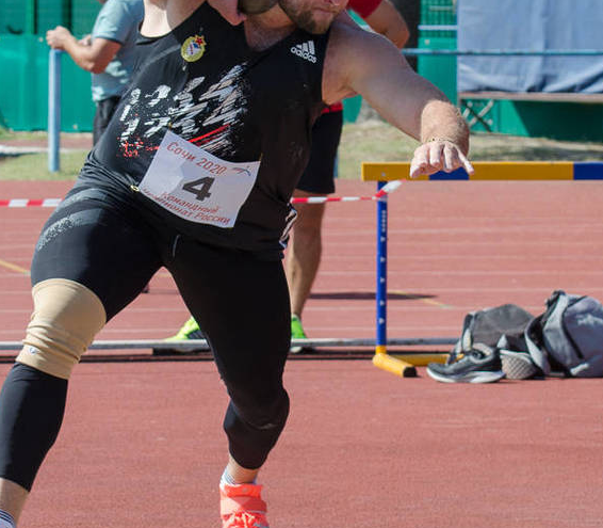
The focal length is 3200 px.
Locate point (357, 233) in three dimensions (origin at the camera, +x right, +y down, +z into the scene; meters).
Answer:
(0.51, -0.28, 29.12)

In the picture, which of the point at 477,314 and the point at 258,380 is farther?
the point at 477,314

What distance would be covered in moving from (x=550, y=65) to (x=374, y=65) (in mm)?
38389

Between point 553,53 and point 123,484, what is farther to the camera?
point 553,53

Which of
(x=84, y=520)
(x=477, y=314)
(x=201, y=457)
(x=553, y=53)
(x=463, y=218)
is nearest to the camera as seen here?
(x=84, y=520)

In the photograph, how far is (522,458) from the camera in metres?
12.7

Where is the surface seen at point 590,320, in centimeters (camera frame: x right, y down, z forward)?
(145, 28, 1606)

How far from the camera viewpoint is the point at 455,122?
8314mm

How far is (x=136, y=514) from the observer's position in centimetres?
1075

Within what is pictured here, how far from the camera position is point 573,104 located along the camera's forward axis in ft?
166

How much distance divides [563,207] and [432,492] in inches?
856

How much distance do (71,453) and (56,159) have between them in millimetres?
27269

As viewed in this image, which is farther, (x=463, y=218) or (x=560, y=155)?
(x=560, y=155)

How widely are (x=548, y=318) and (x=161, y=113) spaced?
7678 mm

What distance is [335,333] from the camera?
19026mm

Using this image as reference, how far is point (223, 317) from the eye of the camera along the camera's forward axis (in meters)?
8.86

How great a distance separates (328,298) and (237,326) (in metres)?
13.0

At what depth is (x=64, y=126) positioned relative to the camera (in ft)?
180

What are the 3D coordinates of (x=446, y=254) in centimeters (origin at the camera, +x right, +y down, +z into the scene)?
(120, -8, 2657)

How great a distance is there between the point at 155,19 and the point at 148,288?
13586mm

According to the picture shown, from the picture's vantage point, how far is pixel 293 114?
872cm

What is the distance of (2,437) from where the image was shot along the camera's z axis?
316 inches

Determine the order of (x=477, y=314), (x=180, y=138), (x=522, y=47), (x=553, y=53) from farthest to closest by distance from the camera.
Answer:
(x=522, y=47)
(x=553, y=53)
(x=477, y=314)
(x=180, y=138)
